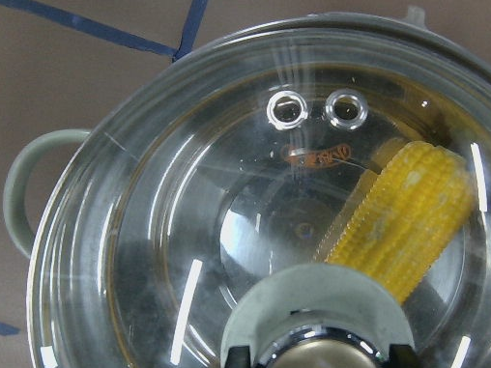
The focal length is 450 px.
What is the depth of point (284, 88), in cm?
22.4
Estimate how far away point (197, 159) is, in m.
0.245
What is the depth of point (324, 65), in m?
0.209
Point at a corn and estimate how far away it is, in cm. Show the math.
Position in the image: (411, 219)
Edge pixels: (368, 191), (446, 245)
Size in the image = √((446 - 368)² + (245 - 191)²) = 95 px
Real size ≈ 5.1 cm
Distance = focal length · real size / size in the image = 450 · 5.1 / 95 = 24.2 cm
